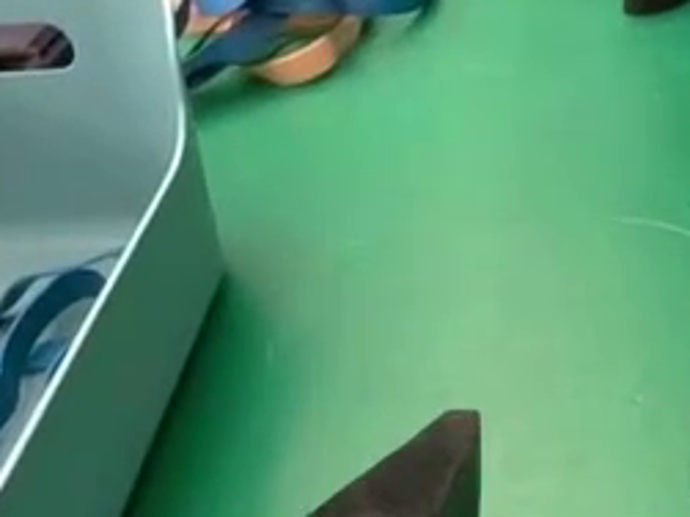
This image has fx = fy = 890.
How far back from the lens is point (523, 152) in mm? Return JSON. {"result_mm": 411}
How far off is point (644, 262) from whoever took this picture in mm? Return JSON. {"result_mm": 341}
Please tell me the depth of point (229, 15) as seen from the camera. Give it in mm. Return JSON. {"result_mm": 510}
Depth reading at point (17, 70) in mm? Return JSON. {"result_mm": 391}
Please tell me the depth of point (48, 345) as seen from the camera. Give it in mm. Return JSON. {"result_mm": 365}
